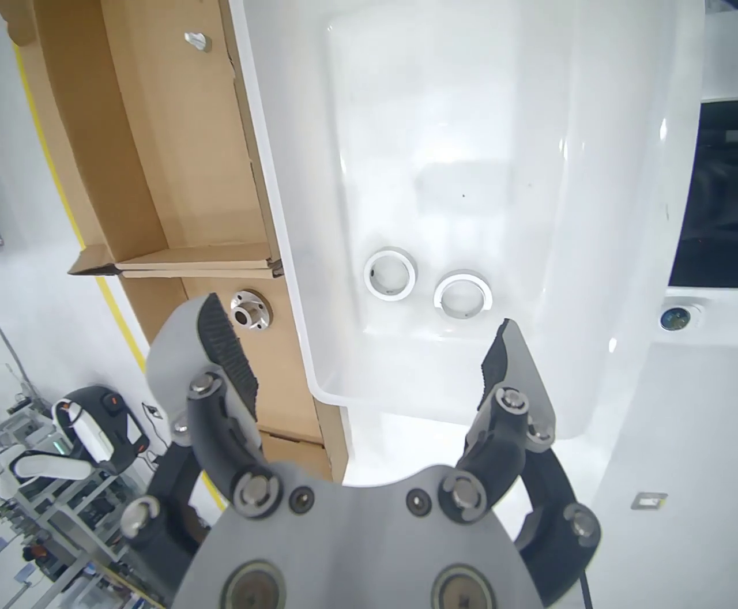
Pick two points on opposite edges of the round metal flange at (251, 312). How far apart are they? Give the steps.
Actual span ~ 4.6 cm
Opposite edges: (251, 290), (251, 329)
Span in the image = 329 - 290 = 39 px
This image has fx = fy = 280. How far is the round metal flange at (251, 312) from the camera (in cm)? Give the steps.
Depth = focal length * actual span / span in the image = 280 * 4.6 / 39 = 33.0 cm
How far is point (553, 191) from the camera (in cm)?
19.8
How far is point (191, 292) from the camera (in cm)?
36.9
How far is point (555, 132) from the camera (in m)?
0.183
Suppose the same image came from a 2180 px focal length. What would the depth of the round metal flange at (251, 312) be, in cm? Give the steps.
Depth = focal length * actual span / span in the image = 2180 * 4.6 / 39 = 257.1 cm
